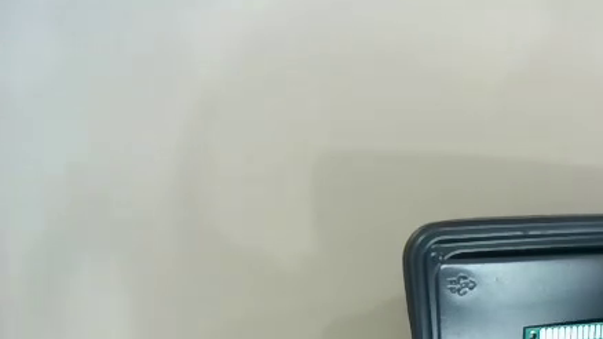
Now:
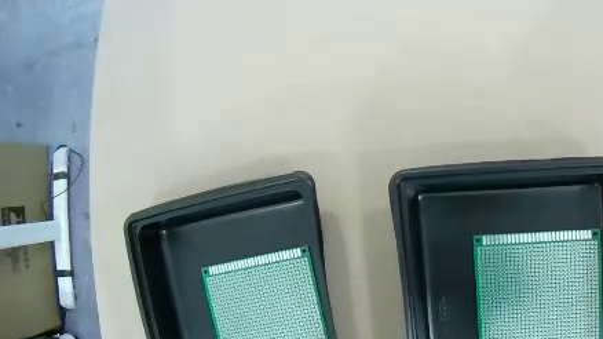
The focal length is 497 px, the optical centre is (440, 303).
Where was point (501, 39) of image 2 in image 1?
[51, 70]
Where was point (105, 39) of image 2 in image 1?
out of view
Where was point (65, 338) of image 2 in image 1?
out of view
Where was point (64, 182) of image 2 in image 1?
out of view
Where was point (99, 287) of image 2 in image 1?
out of view
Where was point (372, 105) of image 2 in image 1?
out of view
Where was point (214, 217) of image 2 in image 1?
out of view
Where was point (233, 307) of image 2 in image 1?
out of view
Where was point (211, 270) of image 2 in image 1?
out of view
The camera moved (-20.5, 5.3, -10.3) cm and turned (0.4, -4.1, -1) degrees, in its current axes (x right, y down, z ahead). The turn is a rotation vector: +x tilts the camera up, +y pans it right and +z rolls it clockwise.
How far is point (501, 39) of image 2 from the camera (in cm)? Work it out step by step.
In image 1: (51, 70)
Lens distortion: too large to triangulate
Depth by eye ≈ 27.6 cm
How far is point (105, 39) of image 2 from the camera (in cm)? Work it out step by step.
In image 1: out of view, so can't triangulate
Depth by eye ≈ 28.1 cm
